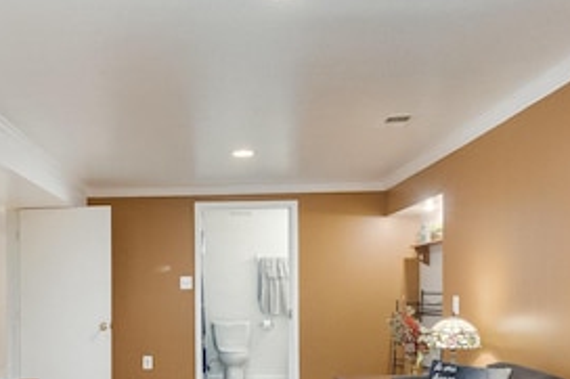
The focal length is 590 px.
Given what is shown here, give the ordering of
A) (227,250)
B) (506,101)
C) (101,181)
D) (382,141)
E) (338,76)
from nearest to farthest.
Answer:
(338,76)
(506,101)
(382,141)
(101,181)
(227,250)

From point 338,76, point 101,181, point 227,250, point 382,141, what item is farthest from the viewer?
point 227,250

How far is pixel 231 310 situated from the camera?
296 inches

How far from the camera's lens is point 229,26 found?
2.56 metres

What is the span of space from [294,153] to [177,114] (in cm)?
141

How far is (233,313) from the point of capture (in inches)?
296

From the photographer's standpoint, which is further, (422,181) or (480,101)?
(422,181)

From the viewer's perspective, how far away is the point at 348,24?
263 centimetres

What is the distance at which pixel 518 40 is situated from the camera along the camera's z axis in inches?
116

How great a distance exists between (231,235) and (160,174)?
2384 millimetres

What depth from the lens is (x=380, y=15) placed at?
2.57 meters

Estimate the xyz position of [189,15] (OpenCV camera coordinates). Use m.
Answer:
(-0.40, -0.67, 2.44)

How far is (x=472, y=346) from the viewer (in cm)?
377

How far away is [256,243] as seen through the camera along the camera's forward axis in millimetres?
7711

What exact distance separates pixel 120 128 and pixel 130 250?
2.40 meters

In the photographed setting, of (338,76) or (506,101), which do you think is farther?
(506,101)

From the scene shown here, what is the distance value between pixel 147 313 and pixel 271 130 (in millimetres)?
2800

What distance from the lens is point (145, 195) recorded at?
20.1 ft

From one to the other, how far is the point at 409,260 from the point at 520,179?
2.65 meters

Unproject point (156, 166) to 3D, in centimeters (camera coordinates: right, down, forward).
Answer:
(-114, -19, 510)

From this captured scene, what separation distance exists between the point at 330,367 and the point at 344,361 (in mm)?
163

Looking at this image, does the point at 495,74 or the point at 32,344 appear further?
the point at 32,344

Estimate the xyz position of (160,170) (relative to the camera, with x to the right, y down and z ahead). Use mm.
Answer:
(-1144, -158, 5280)
